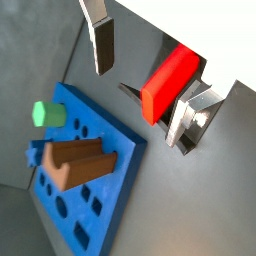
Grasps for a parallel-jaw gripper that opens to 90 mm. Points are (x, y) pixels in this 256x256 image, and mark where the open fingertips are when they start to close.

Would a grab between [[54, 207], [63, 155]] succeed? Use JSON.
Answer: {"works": false, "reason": "finger_hits_object"}

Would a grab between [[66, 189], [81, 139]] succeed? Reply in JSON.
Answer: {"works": true}

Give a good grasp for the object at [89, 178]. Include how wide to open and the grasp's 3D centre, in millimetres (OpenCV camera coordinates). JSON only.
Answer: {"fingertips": [[61, 132], [88, 195]], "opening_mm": 85, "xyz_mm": [-73, 35, 222]}

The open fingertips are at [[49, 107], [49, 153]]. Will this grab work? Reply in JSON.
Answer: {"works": false, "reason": "finger_hits_object"}

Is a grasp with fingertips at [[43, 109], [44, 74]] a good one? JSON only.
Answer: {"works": false, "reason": "misses"}

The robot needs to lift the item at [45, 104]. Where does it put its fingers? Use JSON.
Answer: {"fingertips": [[52, 133], [53, 96]]}

